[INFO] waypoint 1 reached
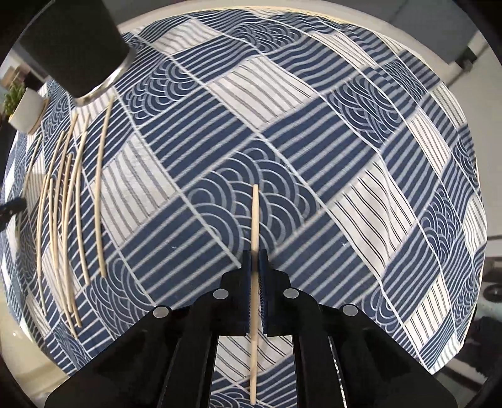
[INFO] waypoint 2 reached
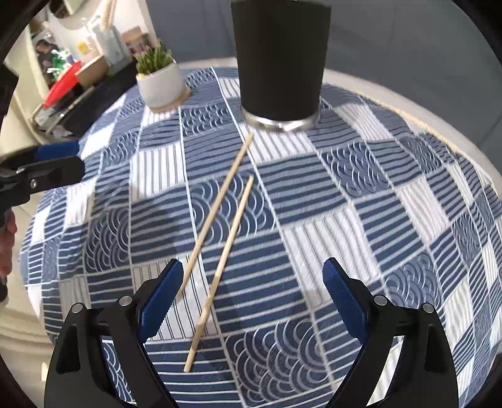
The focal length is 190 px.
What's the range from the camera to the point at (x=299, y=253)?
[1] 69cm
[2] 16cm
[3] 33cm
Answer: 2
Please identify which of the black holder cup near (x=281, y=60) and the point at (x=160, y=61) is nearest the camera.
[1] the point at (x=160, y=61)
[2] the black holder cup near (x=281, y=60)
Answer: 2
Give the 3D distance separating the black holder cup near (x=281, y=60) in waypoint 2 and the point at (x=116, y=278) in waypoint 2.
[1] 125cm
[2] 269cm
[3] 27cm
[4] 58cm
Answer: 3
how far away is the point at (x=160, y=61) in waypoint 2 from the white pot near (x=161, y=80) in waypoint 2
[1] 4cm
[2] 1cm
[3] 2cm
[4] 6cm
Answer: 1
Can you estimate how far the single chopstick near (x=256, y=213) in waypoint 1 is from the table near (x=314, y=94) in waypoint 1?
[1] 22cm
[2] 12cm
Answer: 2
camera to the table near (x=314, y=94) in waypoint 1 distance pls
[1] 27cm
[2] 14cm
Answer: 2
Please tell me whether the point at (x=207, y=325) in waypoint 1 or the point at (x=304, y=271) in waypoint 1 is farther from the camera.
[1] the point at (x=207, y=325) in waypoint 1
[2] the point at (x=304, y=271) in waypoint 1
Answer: 2
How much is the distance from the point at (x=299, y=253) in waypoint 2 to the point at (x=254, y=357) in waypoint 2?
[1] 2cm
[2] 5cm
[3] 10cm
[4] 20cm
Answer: 3
